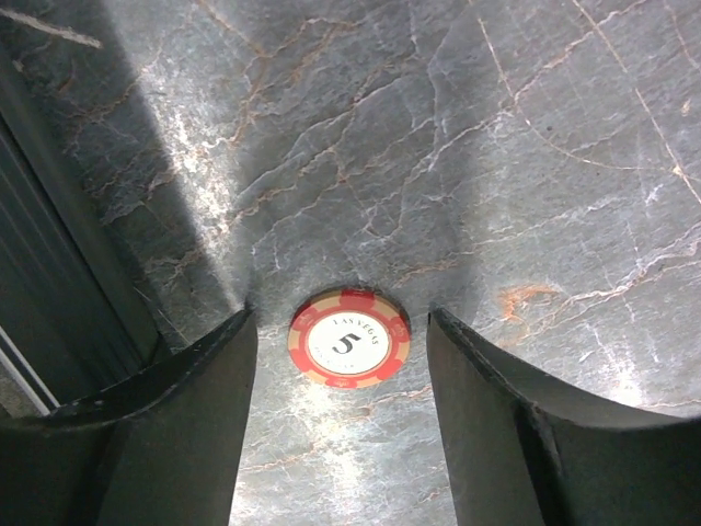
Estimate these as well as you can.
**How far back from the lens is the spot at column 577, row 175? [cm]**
12.7 cm.

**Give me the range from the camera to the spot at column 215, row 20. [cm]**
10.7 cm.

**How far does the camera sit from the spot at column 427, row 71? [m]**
0.113 m.

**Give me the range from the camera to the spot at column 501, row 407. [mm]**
78 mm.

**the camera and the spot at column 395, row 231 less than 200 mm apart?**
Yes.

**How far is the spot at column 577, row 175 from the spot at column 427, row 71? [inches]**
2.0 in.

